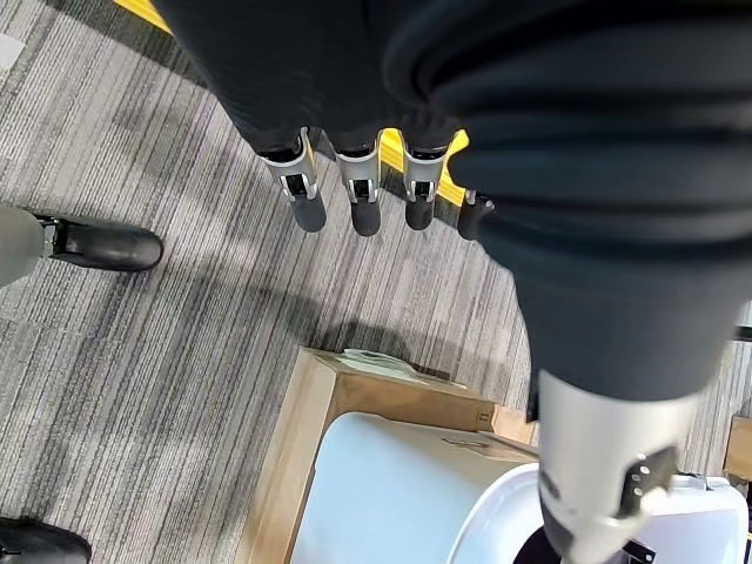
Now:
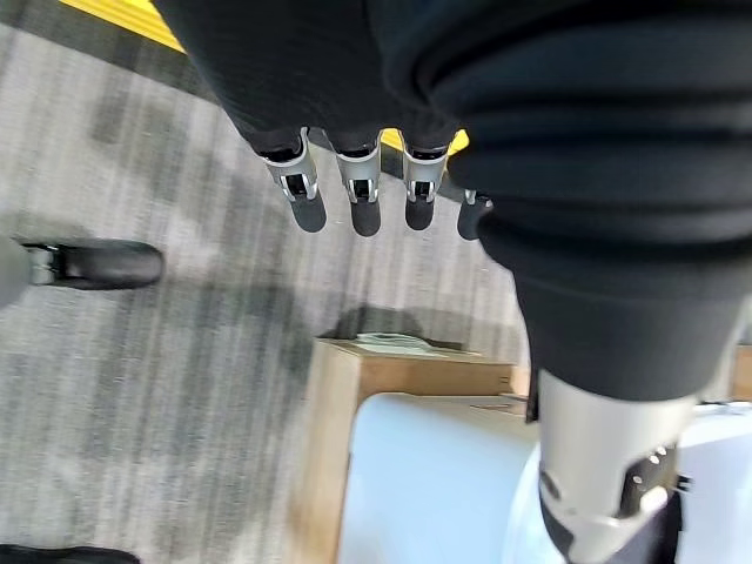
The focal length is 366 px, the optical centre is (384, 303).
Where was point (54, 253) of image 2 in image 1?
[57, 226]
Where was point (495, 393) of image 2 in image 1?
[473, 429]
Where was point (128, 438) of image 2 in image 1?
[99, 419]
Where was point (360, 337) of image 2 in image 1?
[345, 352]
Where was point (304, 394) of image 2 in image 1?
[281, 401]
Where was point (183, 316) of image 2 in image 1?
[173, 306]
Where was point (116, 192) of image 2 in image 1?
[128, 177]
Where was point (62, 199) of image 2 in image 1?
[75, 176]
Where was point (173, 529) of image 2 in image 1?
[127, 518]
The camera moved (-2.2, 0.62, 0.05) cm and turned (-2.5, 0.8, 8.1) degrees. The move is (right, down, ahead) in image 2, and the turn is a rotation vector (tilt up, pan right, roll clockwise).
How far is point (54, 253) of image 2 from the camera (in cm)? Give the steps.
Match in image 1: (57, 226)
Lens distortion: small
Corrected for the turn = (57, 226) rotated by (2.5, -0.8, -8.1) degrees = (36, 257)
Shift in x = 36 − 54 = -18 px
Pixels from centre = 36 − 384 = -348 px
Depth = (focal length × move right − pixels from centre × move ahead) ÷ shift = (366 × (-2.2) − (-348) × 0.05) ÷ (-18) = (-805.2 − (-17.4)) ÷ (-18) = -787.8 ÷ (-18) = 43.8 cm
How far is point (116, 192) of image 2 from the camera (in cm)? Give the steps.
Match in image 1: (128, 177)
Lens distortion: small
Corrected for the turn = (128, 177) rotated by (2.5, -0.8, -8.1) degrees = (100, 196)
Shift in x = 100 − 116 = -16 px
Pixels from centre = 100 − 384 = -284 px
Depth = (focal length × move right − pixels from centre × move ahead) ÷ shift = (366 × (-2.2) − (-284) × 0.05) ÷ (-16) = (-805.2 − (-14.2)) ÷ (-16) = -791 ÷ (-16) = 49.4 cm
